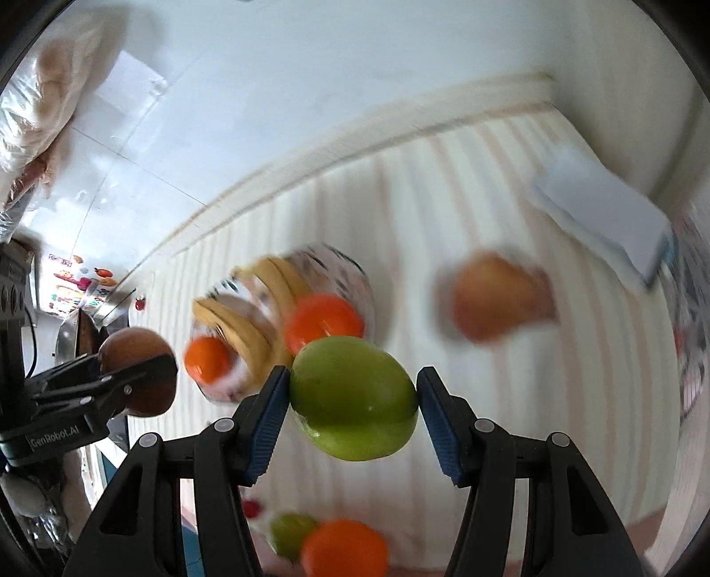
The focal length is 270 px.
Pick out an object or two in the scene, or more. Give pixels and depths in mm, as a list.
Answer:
- firm green apple (353, 397): 95 mm

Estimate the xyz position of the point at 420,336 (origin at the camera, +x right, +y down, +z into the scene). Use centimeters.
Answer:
(5.9, 3.0, 23.6)

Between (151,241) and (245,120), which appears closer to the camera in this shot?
(245,120)

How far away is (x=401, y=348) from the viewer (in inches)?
9.45

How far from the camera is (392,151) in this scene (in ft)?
1.002

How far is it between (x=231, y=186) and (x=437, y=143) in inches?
11.79

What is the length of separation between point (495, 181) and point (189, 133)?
1.198 ft

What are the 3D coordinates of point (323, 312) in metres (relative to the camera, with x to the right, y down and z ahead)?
(-0.023, 0.008, 0.213)

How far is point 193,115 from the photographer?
0.231m

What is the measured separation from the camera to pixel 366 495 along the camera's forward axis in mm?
213

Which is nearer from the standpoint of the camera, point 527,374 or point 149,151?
point 527,374

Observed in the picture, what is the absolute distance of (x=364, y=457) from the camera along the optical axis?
102 mm

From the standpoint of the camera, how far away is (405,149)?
0.976ft

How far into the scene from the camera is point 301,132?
0.297 meters

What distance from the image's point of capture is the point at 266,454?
74mm

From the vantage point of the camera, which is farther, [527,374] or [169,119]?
[169,119]

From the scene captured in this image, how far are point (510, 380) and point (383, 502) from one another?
15.7 centimetres

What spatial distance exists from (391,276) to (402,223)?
0.058 metres
